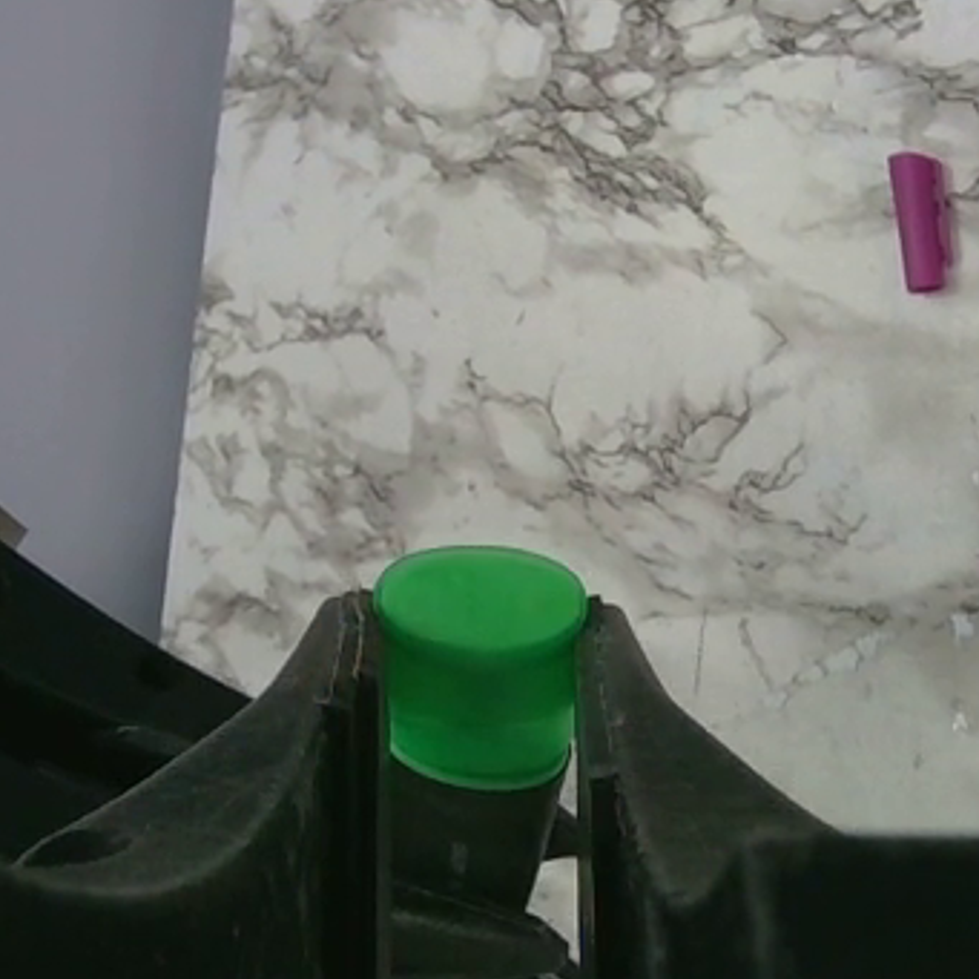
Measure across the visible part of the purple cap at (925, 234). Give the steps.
Real size ≈ 4.1 cm
Opposite edges: (913, 154), (934, 290)
Size in pixels = sqrt((934 - 913)^2 + (290 - 154)^2) = 138 px
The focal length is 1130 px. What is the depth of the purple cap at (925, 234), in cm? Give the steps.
Distance = focal length * real size / size in pixels = 1130 * 4.1 / 138 = 33.6 cm
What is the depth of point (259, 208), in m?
0.61
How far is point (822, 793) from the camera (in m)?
0.36
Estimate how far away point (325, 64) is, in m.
0.57
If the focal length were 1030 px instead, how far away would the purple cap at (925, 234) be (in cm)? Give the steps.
Distance = focal length * real size / size in pixels = 1030 * 4.1 / 138 = 30.6 cm
